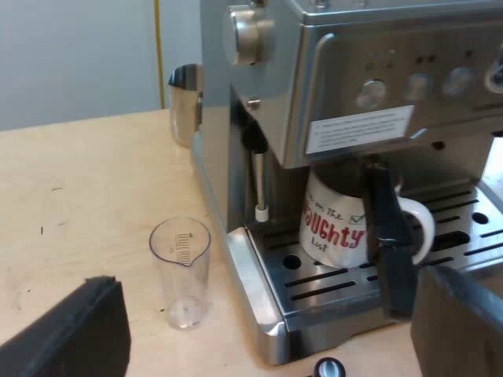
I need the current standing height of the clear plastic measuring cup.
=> 11.3 cm
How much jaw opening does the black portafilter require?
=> 2.7 cm
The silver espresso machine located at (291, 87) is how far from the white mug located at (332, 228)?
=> 18.8 cm
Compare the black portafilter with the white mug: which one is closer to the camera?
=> the black portafilter
